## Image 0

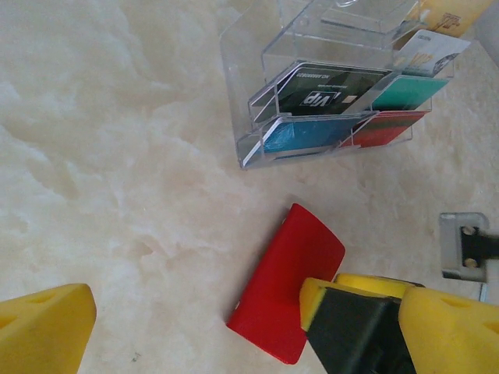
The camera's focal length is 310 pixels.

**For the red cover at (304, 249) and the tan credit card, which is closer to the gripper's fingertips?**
The red cover

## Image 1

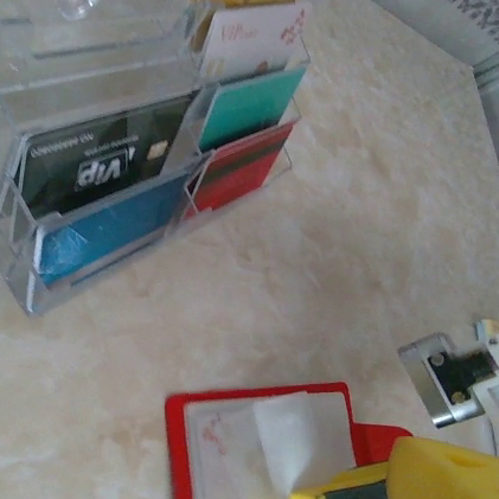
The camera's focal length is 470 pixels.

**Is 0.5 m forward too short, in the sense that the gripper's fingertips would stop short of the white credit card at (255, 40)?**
Nope

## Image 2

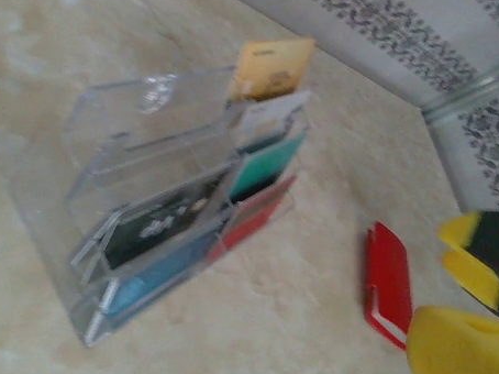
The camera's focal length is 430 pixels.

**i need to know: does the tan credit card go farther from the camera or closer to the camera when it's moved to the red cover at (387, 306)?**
Farther

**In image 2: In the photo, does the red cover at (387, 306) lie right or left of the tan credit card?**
Right

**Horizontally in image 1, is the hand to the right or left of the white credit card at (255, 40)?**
Left

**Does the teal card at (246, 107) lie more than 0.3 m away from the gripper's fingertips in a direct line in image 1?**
Nope

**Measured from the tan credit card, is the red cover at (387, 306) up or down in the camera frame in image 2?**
Down

